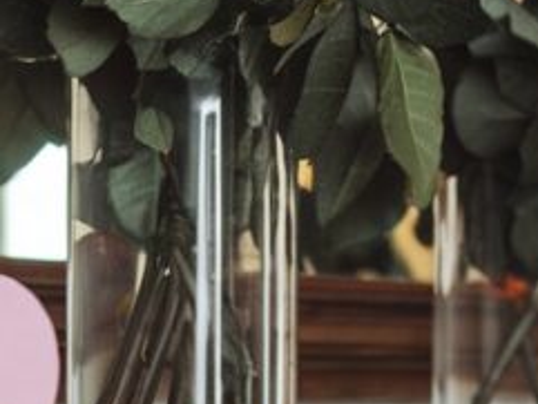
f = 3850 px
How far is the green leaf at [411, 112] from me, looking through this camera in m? 1.60
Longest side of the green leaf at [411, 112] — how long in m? 0.07
